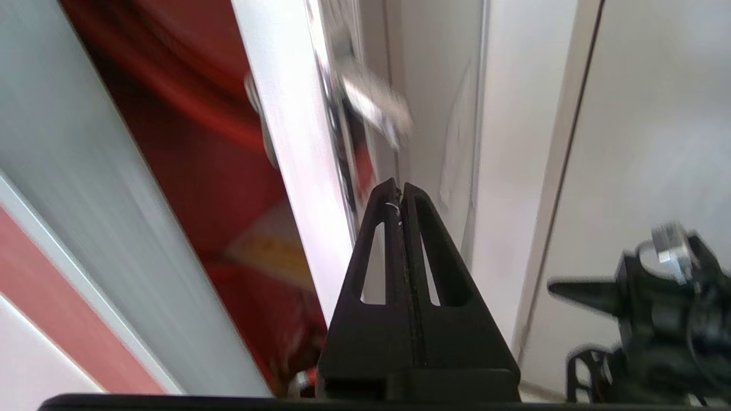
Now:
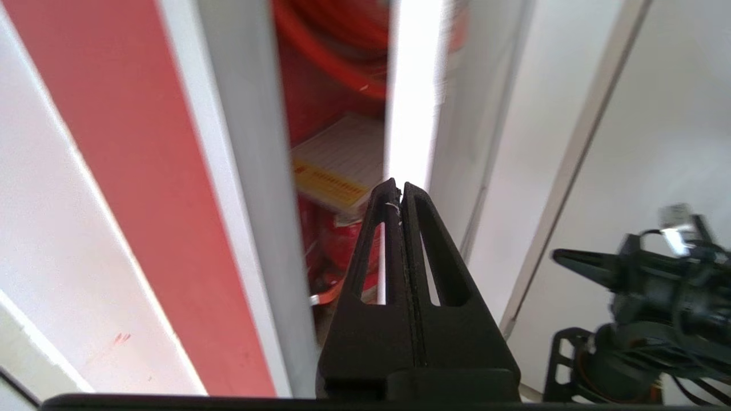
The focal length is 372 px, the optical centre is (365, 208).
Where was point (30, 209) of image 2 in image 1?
out of view
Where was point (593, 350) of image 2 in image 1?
[609, 377]
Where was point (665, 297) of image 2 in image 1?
[675, 322]
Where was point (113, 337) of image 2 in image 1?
out of view
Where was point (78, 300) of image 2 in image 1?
out of view
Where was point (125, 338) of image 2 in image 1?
out of view
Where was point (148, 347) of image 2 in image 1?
out of view
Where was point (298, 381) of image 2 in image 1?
out of view
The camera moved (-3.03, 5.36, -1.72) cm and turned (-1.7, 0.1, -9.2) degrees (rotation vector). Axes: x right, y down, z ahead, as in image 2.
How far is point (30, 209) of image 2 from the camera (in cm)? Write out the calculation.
Match in image 1: out of view, so can't triangulate
Depth by eye ~ 29.4 cm
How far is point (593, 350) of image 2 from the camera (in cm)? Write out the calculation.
Match in image 1: (609, 377)
Lens distortion: small
Corrected for the turn = (609, 377) rotated by (1.7, -0.1, 9.2) degrees = (576, 400)
Disparity in y = 400 - 350 = 50 px
Pixels from centre = 400 - 208 = 192 px
Depth = (focal length * move down - pixels from centre * move ahead) / disparity = (372 * 5.36 - 192 * (-1.72)) / 50 = (1993.92 - (-330.24)) / 50 = 2324.16 / 50 = 46.5 cm
